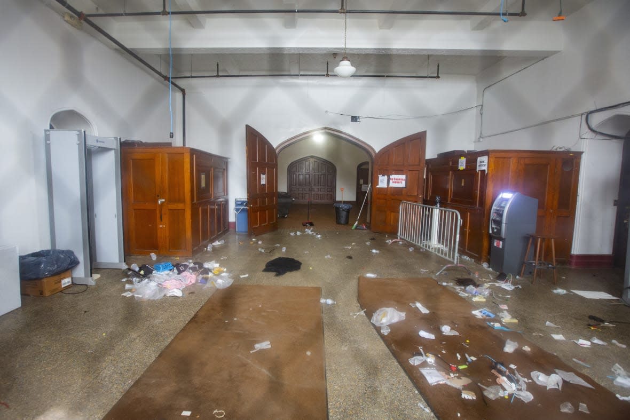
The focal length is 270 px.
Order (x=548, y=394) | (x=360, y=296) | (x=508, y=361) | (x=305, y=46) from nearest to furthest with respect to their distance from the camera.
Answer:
1. (x=548, y=394)
2. (x=508, y=361)
3. (x=360, y=296)
4. (x=305, y=46)

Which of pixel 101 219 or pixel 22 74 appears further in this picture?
pixel 101 219

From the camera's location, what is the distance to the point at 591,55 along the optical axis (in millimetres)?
4219

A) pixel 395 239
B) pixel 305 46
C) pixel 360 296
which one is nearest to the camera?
pixel 360 296

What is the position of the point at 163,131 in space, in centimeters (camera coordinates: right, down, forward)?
(-363, -188, 648)

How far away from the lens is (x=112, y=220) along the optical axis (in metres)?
3.97

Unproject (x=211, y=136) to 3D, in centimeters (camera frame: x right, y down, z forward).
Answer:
(-272, -191, 708)

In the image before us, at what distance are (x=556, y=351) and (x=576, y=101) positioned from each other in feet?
14.2

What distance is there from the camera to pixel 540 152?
438cm

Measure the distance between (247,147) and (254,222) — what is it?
1714 millimetres

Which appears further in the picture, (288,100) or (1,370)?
(288,100)

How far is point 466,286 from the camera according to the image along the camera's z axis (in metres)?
3.59

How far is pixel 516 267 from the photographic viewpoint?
13.1ft

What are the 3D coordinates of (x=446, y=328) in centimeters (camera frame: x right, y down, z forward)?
(122, 109, 250)

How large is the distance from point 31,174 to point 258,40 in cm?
388

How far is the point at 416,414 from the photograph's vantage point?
5.19 feet

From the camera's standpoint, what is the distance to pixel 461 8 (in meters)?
4.60

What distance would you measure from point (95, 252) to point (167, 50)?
149 inches

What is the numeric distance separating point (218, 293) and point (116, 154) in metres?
2.58

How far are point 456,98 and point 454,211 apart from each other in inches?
165

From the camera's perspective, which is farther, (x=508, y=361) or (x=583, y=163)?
(x=583, y=163)

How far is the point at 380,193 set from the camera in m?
6.92

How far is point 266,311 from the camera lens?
2834 mm
